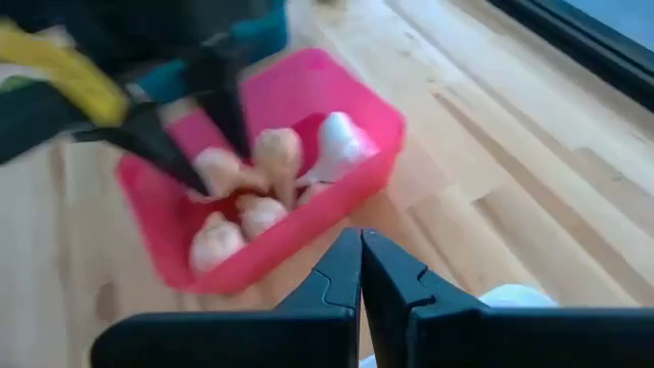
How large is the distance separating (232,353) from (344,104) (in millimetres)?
259

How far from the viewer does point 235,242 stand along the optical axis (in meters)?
0.227

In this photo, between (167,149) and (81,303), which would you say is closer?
(167,149)

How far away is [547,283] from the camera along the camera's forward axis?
226mm

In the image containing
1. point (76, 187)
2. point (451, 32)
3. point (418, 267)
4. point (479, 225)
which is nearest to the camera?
point (418, 267)

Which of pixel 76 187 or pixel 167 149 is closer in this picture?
pixel 167 149

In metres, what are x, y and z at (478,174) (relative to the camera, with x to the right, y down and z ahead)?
(0.120, -0.009, 0.274)

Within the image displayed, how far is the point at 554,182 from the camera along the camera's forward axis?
10.33 inches

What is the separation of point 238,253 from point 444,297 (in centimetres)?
15.2

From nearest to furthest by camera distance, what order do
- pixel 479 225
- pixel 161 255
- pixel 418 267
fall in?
pixel 418 267
pixel 161 255
pixel 479 225

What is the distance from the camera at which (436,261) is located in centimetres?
24.3

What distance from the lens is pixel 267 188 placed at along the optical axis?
0.888 ft

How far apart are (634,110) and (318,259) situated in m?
0.302

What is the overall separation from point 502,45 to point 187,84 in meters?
0.312

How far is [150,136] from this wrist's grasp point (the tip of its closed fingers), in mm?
131

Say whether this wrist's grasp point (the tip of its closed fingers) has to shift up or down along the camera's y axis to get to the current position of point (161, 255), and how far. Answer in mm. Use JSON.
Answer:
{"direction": "down", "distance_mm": 25}

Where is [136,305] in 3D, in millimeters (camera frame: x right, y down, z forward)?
(-151, 92, 251)

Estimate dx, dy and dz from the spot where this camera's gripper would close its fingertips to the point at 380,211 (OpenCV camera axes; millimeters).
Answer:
(27, 3, 159)

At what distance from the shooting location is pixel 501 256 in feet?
0.785

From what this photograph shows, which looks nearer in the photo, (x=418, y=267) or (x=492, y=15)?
(x=418, y=267)

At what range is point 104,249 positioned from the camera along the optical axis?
27.8 cm

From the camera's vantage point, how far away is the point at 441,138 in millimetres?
297

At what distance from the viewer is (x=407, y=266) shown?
76mm

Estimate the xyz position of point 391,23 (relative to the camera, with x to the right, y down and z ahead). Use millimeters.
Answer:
(68, -189, 386)

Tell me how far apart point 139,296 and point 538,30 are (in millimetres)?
452

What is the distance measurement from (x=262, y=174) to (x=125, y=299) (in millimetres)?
142

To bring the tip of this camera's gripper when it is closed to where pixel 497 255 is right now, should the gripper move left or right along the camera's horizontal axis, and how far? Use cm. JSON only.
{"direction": "right", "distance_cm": 10.8}
